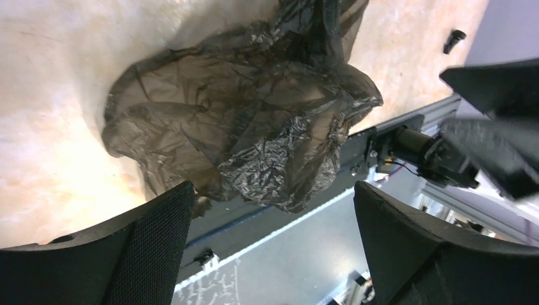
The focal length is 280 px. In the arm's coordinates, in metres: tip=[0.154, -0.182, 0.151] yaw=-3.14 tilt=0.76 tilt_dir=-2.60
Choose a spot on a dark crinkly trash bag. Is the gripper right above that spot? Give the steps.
Dark crinkly trash bag: at (232, 112)
Going straight down, the gripper lands at: (256, 175)
Error right in the image: about 0.007 m (measured in the arm's xy plane; from this camera angle, the point appears left of the landing spot)
Error up in the image: about 0.027 m
Image right, in the arm's axes = (cos(yaw), sin(yaw)) = (cos(-3.14), sin(-3.14)) = (-1.000, -0.002)
Image up, in the arm's axes = (-sin(yaw), cos(yaw)) = (0.002, -1.000)
Move = error right * image right + error up * image up = 0.007 * (-1.000, -0.002) + 0.027 * (0.002, -1.000) = (-0.007, -0.027) m
Target = tip + move = (0.154, -0.182) + (-0.007, -0.027) = (0.147, -0.209) m
Distance to move = sqrt((-0.007)^2 + (-0.027)^2) = 0.028 m
Lined up (within 0.02 m)? 0.028 >= 0.02, so no
